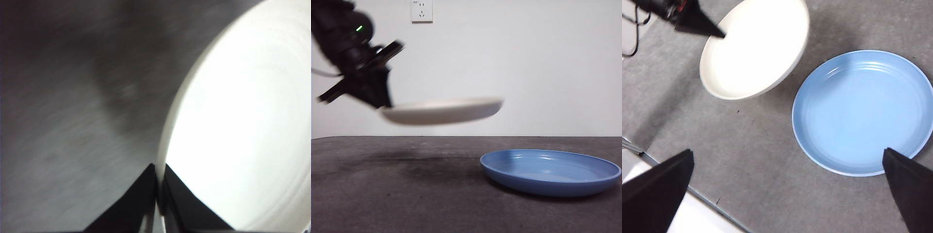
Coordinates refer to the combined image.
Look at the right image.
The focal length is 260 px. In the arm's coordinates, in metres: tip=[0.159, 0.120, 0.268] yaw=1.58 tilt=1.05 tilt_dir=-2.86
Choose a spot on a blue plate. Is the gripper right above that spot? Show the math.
Blue plate: pixel (864, 110)
Spot straight below the gripper: (876, 232)
Gap right in the image ≈ 0.013 m, ignoring height (the point only appears left of the landing spot because of the viewpoint)
Gap up in the image ≈ 0.157 m
Image right, in the arm's axes = (cos(yaw), sin(yaw)) = (cos(1.58), sin(1.58)) = (-0.009, 1.000)
Image up, in the arm's axes = (-sin(yaw), cos(yaw)) = (-1.000, -0.009)
Move = gap right * image right + gap up * image up = 0.013 * (-0.009, 1.000) + 0.157 * (-1.000, -0.009) = (-0.157, 0.012) m
Target = tip + move = (0.159, 0.120) + (-0.157, 0.012) = (0.002, 0.132) m
Length of the move = sqrt((-0.157)^2 + 0.012^2) = 0.157 m
Lined up (within 0.02 m)? 0.157 >= 0.02, so no
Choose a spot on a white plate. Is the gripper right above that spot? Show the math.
White plate: pixel (755, 44)
Spot straight below the gripper: (876, 232)
Gap right in the image ≈ -0.120 m
Gap up in the image ≈ 0.254 m
Image right, in the arm's axes = (cos(yaw), sin(yaw)) = (cos(1.58), sin(1.58)) = (-0.009, 1.000)
Image up, in the arm's axes = (-sin(yaw), cos(yaw)) = (-1.000, -0.009)
Move = gap right * image right + gap up * image up = -0.120 * (-0.009, 1.000) + 0.254 * (-1.000, -0.009) = (-0.253, -0.122) m
Target = tip + move = (0.159, 0.120) + (-0.253, -0.122) = (-0.094, -0.002) m
Length of the move = sqrt((-0.253)^2 + (-0.122)^2) = 0.281 m
Lined up (within 0.02 m)? 0.281 >= 0.02, so no
